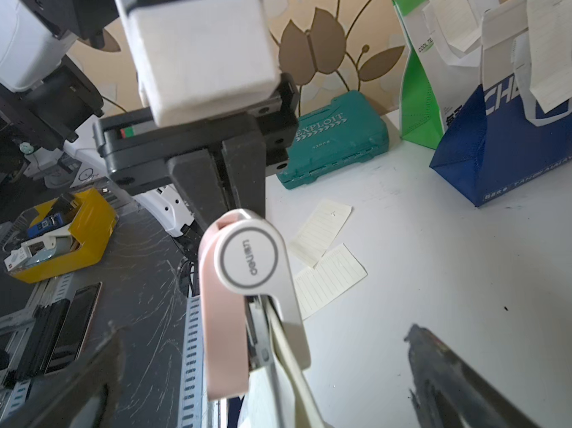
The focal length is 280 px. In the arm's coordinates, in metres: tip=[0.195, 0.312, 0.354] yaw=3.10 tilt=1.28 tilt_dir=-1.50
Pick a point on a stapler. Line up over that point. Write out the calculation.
Stapler: pixel (247, 264)
Where the gripper would land: (279, 365)
Error right in the picture ≈ -0.005 m
Error up in the picture ≈ 0.029 m
Picture right, in the arm's axes = (cos(yaw), sin(yaw)) = (cos(3.10), sin(3.10)) = (-0.999, 0.042)
Picture up, in the arm's axes = (-sin(yaw), cos(yaw)) = (-0.042, -0.999)
Move = error right × picture right + error up × picture up = -0.005 × (-0.999, 0.042) + 0.029 × (-0.042, -0.999) = (0.004, -0.029) m
Target = tip + move = (0.195, 0.312) + (0.004, -0.029) = (0.199, 0.283) m
Distance to move = √(0.004² + (-0.029)²) = 0.029 m
Lined up already (within 0.02 m)? 0.029 ≥ 0.02, so no
